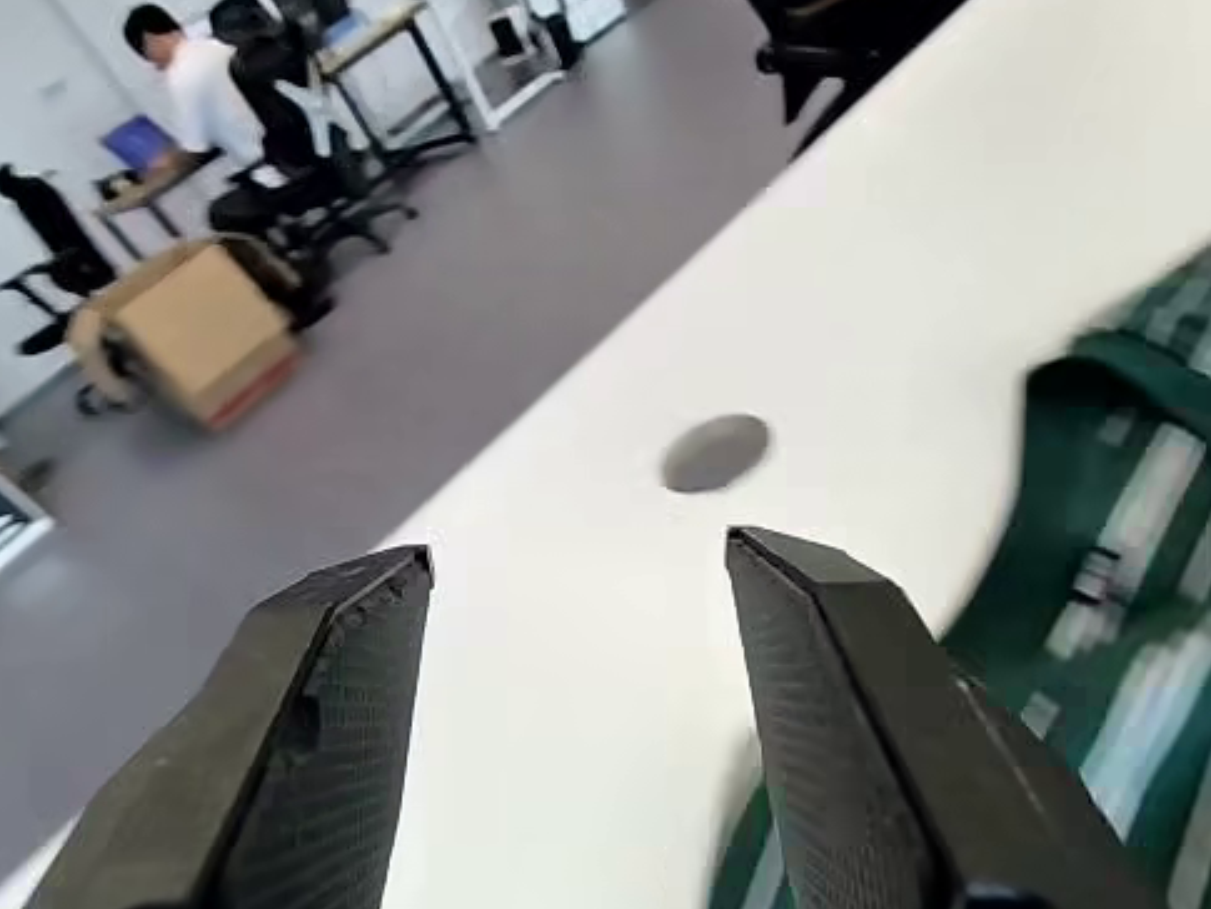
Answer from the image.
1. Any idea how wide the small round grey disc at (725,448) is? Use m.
0.059 metres.
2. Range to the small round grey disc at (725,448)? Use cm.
39.5 centimetres.
